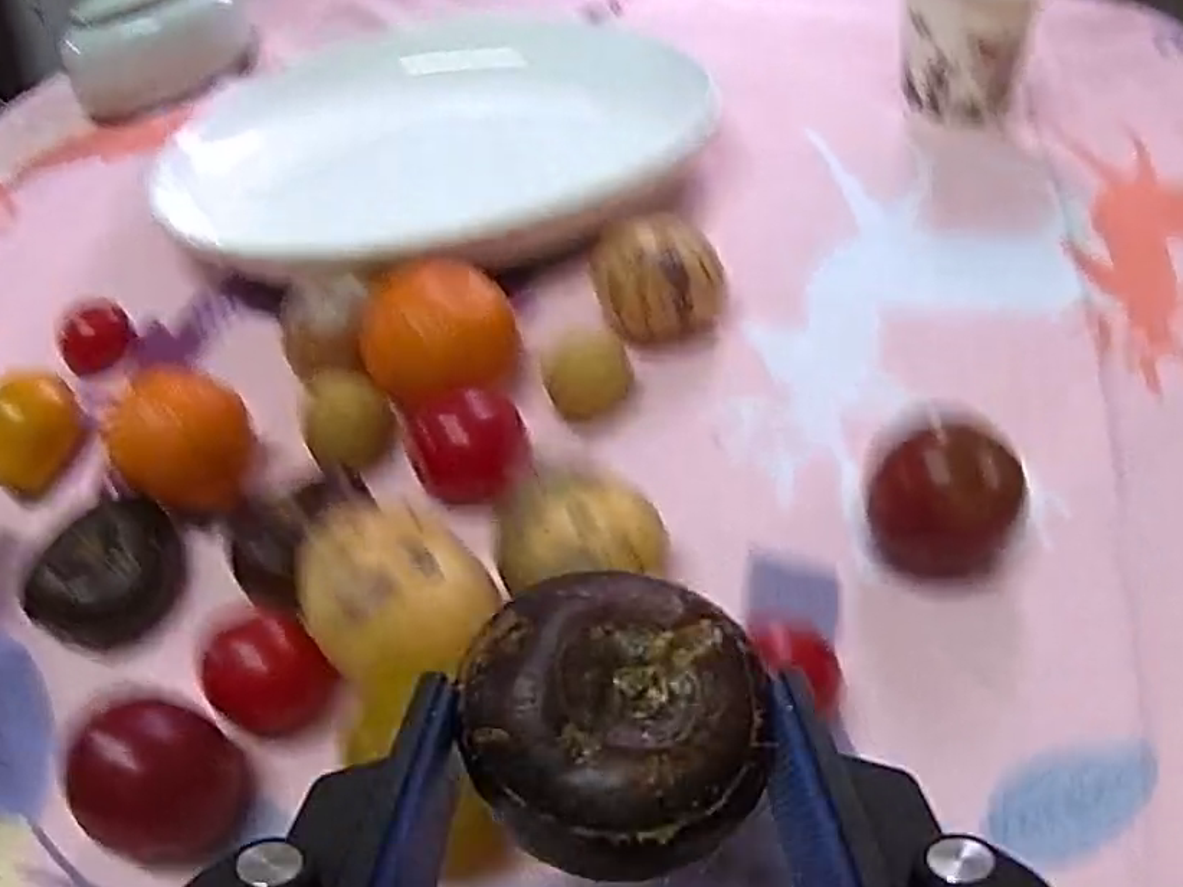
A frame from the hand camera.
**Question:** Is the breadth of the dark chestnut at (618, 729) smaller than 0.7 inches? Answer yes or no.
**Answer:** no

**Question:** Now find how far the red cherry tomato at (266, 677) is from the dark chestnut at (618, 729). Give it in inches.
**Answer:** 4.3 inches

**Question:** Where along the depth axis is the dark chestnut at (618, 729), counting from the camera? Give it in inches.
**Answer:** 4.1 inches

